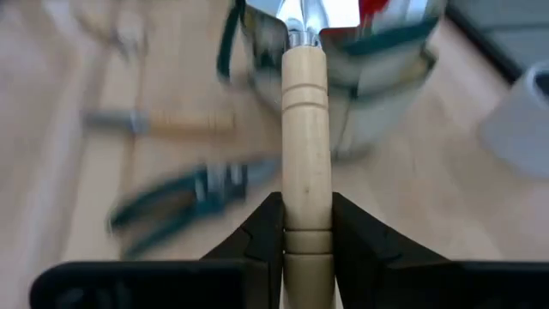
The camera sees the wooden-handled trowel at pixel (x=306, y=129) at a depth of 9.7 cm.
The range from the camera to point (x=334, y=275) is 8.9 cm.
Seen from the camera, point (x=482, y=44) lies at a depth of 40.9 cm.
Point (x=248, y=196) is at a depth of 26.8 cm.
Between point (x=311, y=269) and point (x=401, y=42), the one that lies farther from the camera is point (x=401, y=42).
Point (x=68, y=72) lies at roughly 36.0 cm from the camera.
